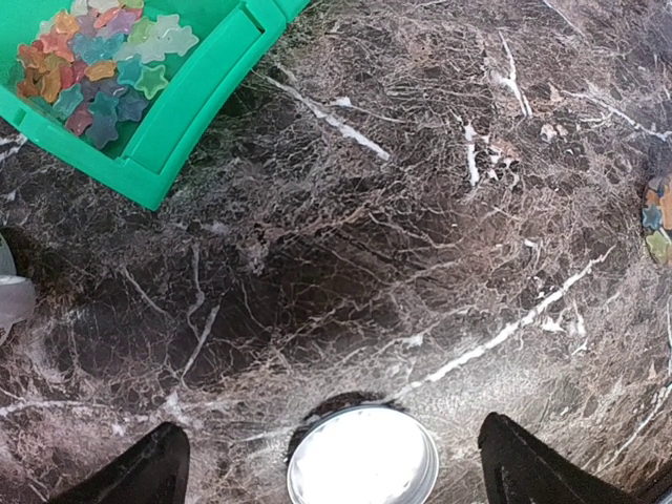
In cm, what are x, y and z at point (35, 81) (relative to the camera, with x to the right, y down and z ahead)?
(-18.7, -11.0, 15.9)

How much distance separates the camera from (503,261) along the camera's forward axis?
0.197 m

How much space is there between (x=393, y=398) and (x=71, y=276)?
0.643 feet

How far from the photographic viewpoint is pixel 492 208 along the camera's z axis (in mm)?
199

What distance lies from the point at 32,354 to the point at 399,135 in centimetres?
26.1

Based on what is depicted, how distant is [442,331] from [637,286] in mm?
182

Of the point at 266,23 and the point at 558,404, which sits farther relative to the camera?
the point at 558,404

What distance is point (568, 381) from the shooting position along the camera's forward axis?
19.8 cm

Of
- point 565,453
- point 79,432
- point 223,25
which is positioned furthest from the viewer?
point 565,453

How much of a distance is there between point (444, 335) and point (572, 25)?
0.951 ft

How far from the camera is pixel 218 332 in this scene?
17.9 cm

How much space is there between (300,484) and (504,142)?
0.787 ft

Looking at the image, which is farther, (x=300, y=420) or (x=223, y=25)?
(x=300, y=420)

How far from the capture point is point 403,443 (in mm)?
182

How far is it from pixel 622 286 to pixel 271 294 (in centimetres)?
25.2

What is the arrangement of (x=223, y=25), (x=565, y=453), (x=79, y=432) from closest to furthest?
(x=223, y=25) < (x=79, y=432) < (x=565, y=453)

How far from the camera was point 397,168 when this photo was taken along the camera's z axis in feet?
0.637

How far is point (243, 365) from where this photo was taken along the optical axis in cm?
18.0

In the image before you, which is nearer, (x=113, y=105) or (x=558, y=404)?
(x=113, y=105)

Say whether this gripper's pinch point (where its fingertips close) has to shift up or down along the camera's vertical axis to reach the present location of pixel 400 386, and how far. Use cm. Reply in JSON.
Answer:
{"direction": "down", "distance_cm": 1.9}

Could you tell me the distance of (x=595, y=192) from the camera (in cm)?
20.9

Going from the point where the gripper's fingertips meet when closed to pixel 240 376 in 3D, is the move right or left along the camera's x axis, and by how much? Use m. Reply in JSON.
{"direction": "left", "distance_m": 0.048}

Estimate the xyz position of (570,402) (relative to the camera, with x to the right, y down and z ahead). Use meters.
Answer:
(0.170, 0.104, 0.197)

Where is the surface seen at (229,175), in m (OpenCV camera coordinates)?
(-0.052, -0.041, 0.185)

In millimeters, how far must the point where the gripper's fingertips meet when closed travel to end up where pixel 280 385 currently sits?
94

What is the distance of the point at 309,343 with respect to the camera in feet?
0.602

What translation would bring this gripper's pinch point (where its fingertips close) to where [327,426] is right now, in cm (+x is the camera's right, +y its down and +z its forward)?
(-0.2, 3.9, 8.7)
